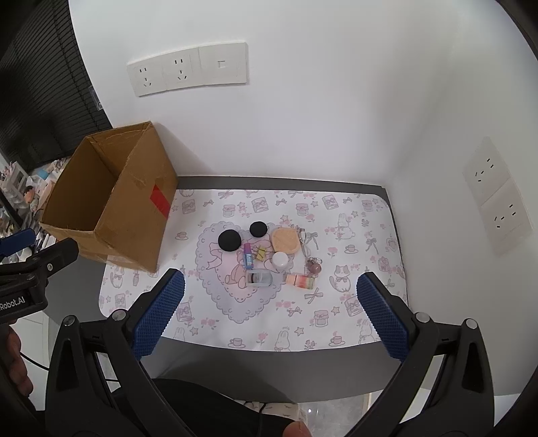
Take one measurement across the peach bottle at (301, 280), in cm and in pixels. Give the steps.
Real size ≈ 6.1 cm
Endpoints: (285, 278), (314, 283)
Apparent size = √((314 - 285)² + (283 - 278)²) = 29 px
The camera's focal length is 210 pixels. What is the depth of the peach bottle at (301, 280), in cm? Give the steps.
Depth = focal length · real size / apparent size = 210 · 6.1 / 29 = 44.2 cm
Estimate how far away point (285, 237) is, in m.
0.471
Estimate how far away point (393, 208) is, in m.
0.524
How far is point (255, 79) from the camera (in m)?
0.334
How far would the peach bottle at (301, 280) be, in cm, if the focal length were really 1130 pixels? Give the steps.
Depth = focal length · real size / apparent size = 1130 · 6.1 / 29 = 237.7 cm
